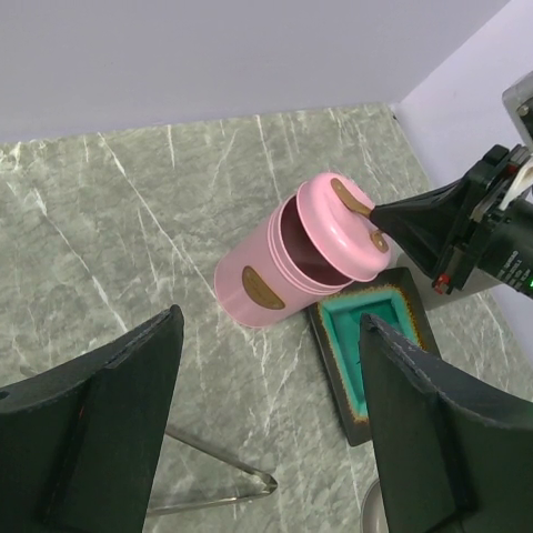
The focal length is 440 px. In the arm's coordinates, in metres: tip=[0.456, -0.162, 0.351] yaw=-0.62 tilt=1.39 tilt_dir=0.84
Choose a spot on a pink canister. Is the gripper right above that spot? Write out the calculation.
Pink canister: pixel (314, 247)
Going straight down, the gripper lands at: (103, 428)
Gap right in the image ≈ 0.114 m
Gap up in the image ≈ 0.137 m
Image right, in the arm's axes = (cos(yaw), sin(yaw)) = (cos(-0.62), sin(-0.62)) = (0.814, -0.581)
Image up, in the arm's axes = (-sin(yaw), cos(yaw)) = (0.581, 0.814)
Move = gap right * image right + gap up * image up = 0.114 * (0.814, -0.581) + 0.137 * (0.581, 0.814) = (0.172, 0.045) m
New position = tip + move = (0.456, -0.162) + (0.172, 0.045) = (0.628, -0.117) m
Length of the move = sqrt(0.172^2 + 0.045^2) = 0.178 m
Lined up (within 0.02 m)? 0.178 >= 0.02, so no
